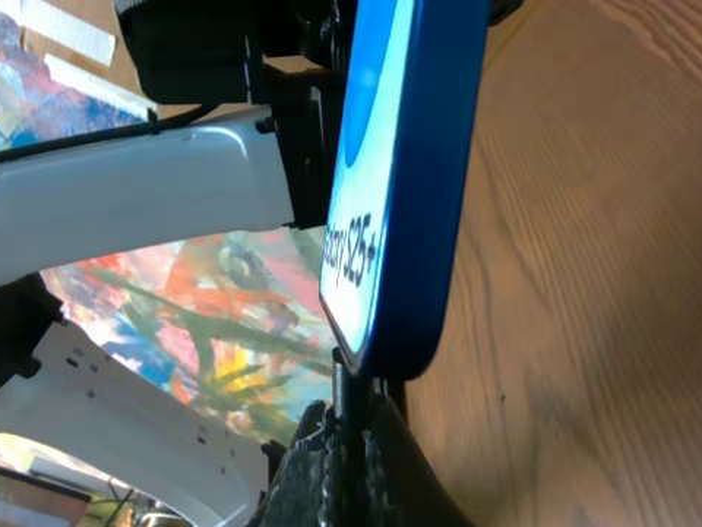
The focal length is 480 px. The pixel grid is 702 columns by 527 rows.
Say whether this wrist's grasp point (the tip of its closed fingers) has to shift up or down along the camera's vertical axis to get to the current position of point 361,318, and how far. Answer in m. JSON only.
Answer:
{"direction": "up", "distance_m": 0.028}

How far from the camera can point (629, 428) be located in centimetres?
30.1

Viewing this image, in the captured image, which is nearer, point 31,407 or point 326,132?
point 326,132

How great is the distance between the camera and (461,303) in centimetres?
51.2

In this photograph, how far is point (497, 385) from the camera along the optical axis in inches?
16.39

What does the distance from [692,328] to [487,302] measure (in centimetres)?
19.6

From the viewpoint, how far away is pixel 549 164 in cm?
47.4

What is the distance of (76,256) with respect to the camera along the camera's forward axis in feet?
0.749

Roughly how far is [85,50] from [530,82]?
65.5cm

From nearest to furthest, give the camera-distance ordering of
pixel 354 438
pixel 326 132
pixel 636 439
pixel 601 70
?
pixel 354 438
pixel 326 132
pixel 636 439
pixel 601 70

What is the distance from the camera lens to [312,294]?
1.072 metres

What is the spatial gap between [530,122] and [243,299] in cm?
76.1

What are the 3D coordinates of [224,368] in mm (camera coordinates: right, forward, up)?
(-345, 1283, -285)

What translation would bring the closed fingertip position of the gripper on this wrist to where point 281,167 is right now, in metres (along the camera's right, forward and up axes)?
(-0.029, 0.124, 0.079)

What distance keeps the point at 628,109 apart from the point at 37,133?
89.2cm

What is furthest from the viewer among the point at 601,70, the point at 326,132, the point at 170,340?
the point at 170,340

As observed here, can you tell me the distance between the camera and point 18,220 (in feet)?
0.698

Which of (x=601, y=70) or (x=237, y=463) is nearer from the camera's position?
(x=237, y=463)

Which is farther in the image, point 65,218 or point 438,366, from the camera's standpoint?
point 438,366

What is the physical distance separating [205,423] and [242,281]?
727 millimetres

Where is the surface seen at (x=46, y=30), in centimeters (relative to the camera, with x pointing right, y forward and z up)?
(-46.5, 70.2, 35.6)

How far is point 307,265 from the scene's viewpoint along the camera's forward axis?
3.321 ft

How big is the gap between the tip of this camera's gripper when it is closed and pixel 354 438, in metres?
0.015

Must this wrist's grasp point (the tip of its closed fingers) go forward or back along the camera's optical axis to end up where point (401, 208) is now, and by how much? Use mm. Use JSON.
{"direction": "back", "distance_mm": 49}

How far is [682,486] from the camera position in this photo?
26.3 cm

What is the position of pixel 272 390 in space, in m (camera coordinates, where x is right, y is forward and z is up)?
(-0.222, 1.340, -0.358)

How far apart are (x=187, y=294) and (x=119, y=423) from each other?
83.2cm
